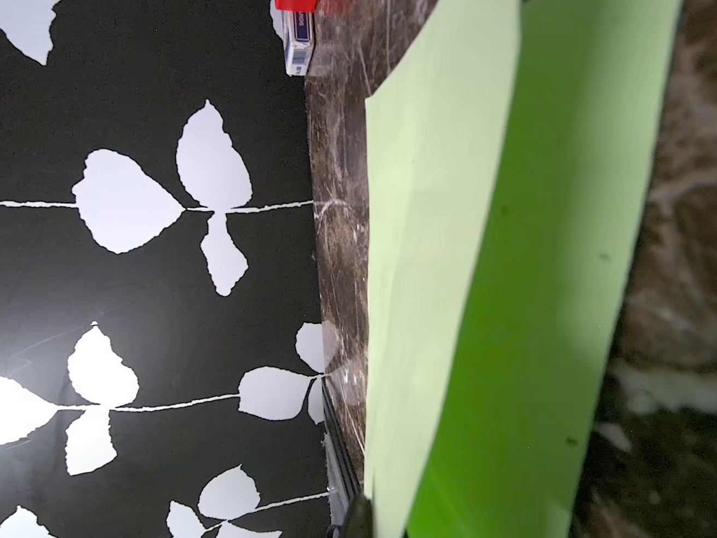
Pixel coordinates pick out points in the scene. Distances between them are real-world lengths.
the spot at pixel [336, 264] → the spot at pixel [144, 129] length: 258 millimetres
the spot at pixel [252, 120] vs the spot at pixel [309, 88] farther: the spot at pixel [252, 120]
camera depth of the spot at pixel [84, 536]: 455 millimetres
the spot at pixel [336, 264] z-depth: 301 millimetres
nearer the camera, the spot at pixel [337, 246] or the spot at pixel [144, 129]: the spot at pixel [337, 246]
